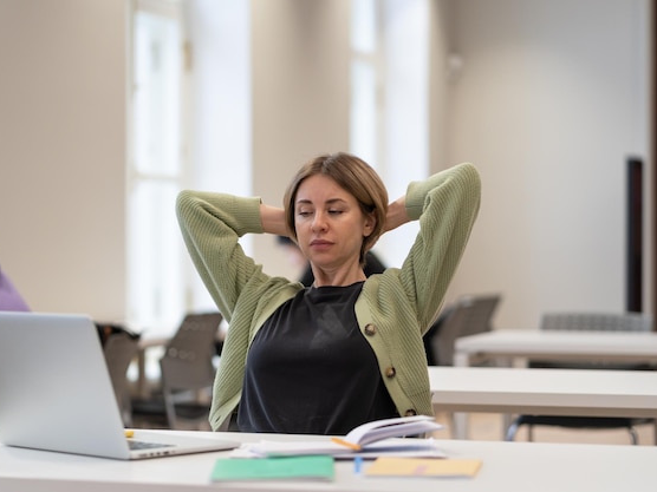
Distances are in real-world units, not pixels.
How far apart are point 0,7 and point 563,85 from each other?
5.99 metres

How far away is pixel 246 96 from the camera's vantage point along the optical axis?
22.7 feet

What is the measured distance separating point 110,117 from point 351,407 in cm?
379

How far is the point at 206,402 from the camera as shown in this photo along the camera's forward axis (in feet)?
20.9

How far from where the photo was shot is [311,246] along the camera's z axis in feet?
8.05

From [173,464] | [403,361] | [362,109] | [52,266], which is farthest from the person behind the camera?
[362,109]

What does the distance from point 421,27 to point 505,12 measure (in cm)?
99

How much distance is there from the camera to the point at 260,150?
7.02 metres

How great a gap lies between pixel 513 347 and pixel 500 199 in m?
5.83

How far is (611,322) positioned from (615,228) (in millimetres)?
4440

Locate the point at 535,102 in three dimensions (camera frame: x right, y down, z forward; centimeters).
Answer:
(182, -127, 1000)

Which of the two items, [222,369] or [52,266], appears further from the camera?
[52,266]

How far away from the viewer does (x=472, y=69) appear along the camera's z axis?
33.7 feet

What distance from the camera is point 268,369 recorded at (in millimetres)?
2368

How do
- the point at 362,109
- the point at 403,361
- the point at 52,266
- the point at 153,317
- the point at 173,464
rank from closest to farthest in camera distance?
the point at 173,464, the point at 403,361, the point at 52,266, the point at 153,317, the point at 362,109

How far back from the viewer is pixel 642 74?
946 centimetres

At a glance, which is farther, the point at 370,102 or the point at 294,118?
the point at 370,102

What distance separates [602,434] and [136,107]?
3.54 metres

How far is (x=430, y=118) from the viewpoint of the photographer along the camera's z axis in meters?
9.71

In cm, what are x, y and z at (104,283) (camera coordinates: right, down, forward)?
(-115, 19, 579)

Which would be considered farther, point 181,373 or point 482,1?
point 482,1

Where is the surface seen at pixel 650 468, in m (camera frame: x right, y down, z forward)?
(0.49, 0.34, 1.74)

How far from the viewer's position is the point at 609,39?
9750mm
